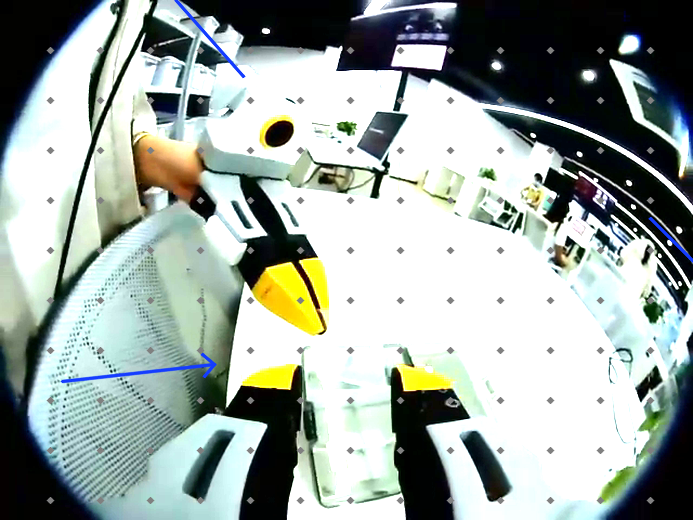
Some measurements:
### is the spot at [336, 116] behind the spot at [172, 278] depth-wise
Yes

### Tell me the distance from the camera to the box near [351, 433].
Around 187 mm

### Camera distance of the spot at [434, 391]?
Around 77 mm

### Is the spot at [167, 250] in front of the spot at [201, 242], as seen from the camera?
Yes

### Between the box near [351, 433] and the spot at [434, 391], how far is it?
Around 167 mm

